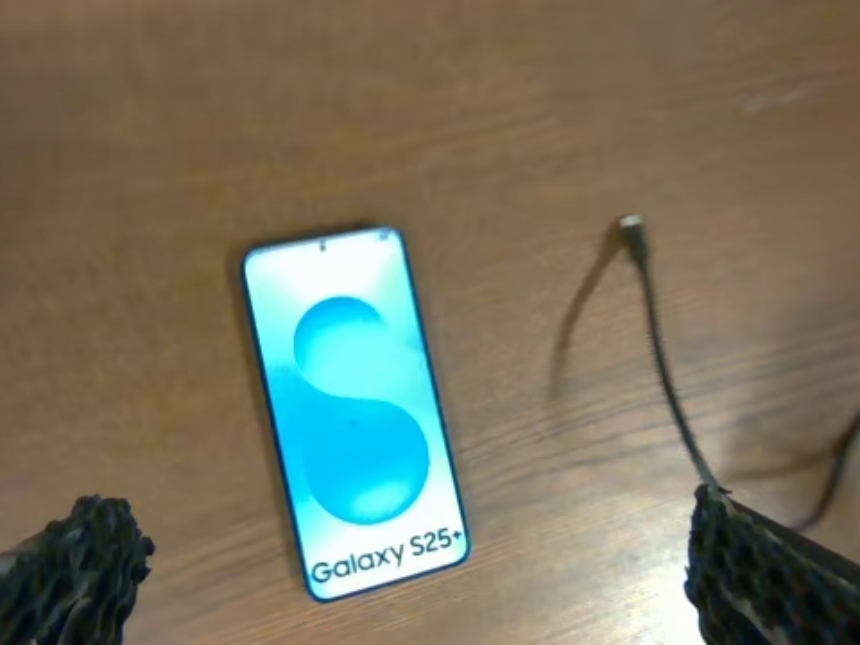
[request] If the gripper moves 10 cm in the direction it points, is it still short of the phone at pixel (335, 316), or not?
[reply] yes
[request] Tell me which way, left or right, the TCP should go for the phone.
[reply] left
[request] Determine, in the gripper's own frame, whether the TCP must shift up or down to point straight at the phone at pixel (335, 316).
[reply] down
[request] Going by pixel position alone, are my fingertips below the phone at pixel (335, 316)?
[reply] yes
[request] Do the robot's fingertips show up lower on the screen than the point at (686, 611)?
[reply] no
